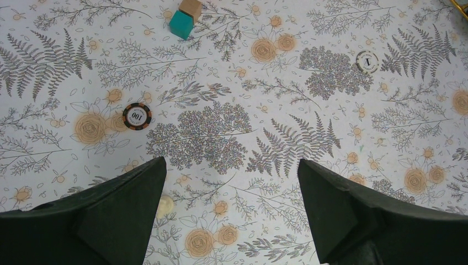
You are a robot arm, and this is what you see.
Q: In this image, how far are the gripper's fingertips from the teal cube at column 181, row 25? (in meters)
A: 0.266 meters
